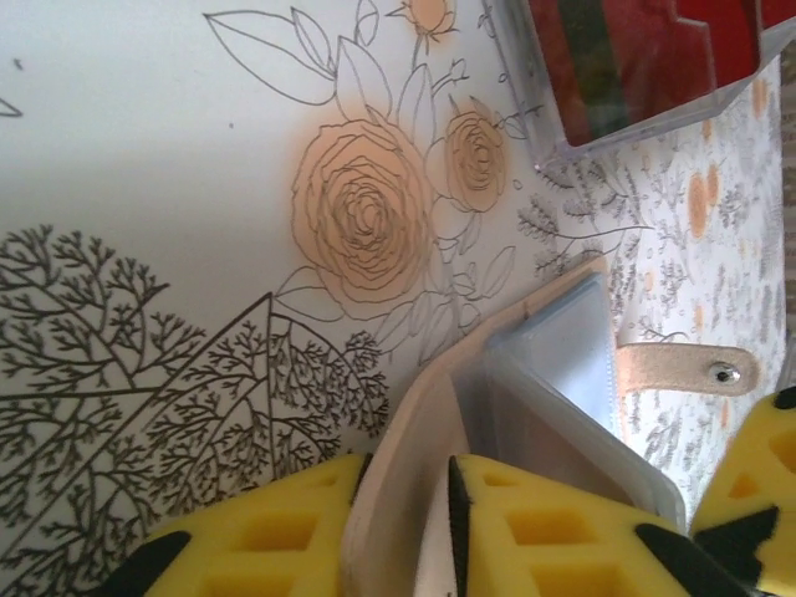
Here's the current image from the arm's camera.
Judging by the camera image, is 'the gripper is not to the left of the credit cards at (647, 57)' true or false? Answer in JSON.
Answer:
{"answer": "false"}
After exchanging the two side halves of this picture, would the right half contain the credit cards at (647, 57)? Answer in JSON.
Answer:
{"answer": "no"}
